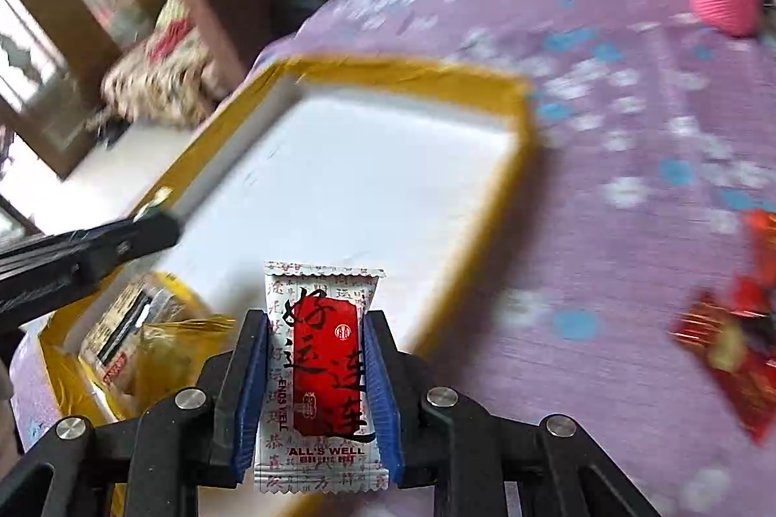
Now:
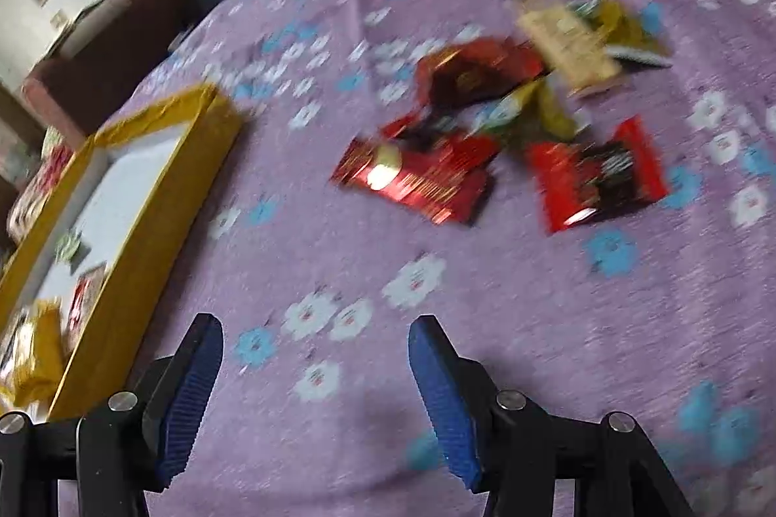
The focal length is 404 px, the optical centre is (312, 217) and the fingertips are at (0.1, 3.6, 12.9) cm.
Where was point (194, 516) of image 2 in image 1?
out of view
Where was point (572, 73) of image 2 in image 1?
out of view
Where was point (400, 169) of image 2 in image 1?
[740, 360]
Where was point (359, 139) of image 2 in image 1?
[712, 299]
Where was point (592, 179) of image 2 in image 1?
out of view
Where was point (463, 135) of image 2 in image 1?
out of view
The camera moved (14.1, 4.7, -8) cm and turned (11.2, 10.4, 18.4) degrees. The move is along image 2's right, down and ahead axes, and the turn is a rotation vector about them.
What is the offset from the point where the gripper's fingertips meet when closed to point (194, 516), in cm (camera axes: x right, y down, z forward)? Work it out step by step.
In image 1: out of view, so can't triangulate
Depth ≈ 13.8 cm
Right of the camera ≈ -5.2 cm
Down from the camera ≈ 13.3 cm
From the fingertips = (right, down, depth) − fingertips = (-5.2, 13.3, 13.8) − (0.1, 3.6, 12.9) = (-5.3, 9.7, 0.9) cm
Between the fingers? no
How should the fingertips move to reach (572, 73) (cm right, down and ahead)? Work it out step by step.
In image 1: out of view, so can't triangulate
Depth ≈ 17.3 cm
Right of the camera ≈ 13.9 cm
Down from the camera ≈ -7.7 cm
From the fingertips = (right, down, depth) − fingertips = (13.9, -7.7, 17.3) − (0.1, 3.6, 12.9) = (13.8, -11.3, 4.4) cm
Between the fingers? no
